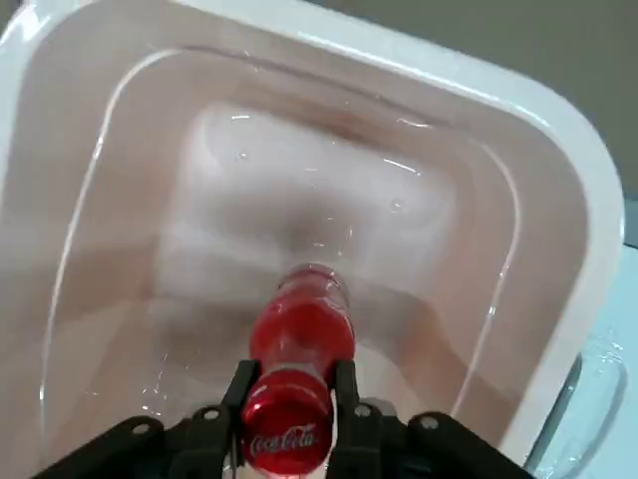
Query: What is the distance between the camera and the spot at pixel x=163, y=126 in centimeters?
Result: roughly 23.2 centimeters
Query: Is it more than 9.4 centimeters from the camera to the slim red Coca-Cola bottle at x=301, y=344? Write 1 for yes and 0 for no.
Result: 1
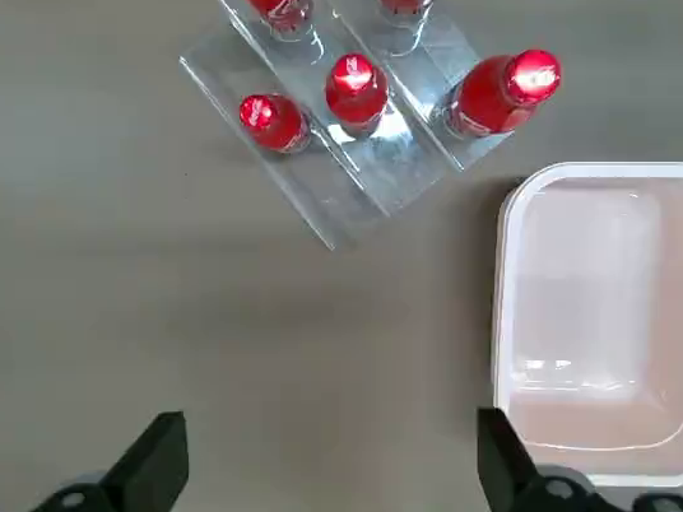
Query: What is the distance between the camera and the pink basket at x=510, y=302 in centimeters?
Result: roughly 47.6 centimeters
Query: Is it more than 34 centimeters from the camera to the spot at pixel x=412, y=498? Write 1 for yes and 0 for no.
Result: 1
